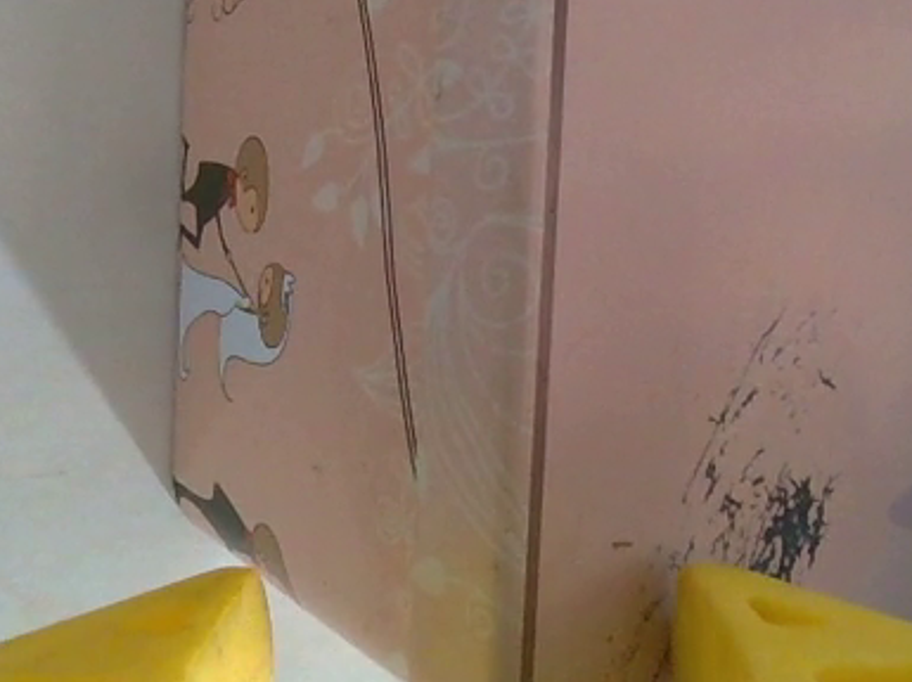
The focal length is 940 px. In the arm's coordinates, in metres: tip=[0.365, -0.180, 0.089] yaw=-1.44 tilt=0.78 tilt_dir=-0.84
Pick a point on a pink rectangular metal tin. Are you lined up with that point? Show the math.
Pink rectangular metal tin: pixel (759, 178)
Going straight down, the gripper lands at: (466, 615)
Gap right in the image ~ 0.030 m
Gap up in the image ~ 0.043 m
Image right, in the arm's axes = (cos(yaw), sin(yaw)) = (cos(-1.44), sin(-1.44)) = (0.130, -0.991)
Image up, in the arm's axes = (-sin(yaw), cos(yaw)) = (0.991, 0.130)
Move = gap right * image right + gap up * image up = 0.030 * (0.130, -0.991) + 0.043 * (0.991, 0.130) = (0.047, -0.024) m
Goal = tip + move = (0.365, -0.180) + (0.047, -0.024) = (0.412, -0.204) m
Distance to move = sqrt(0.047**2 + (-0.024)**2) = 0.053 m
Lined up (within 0.02 m)? 0.053 >= 0.02, so no
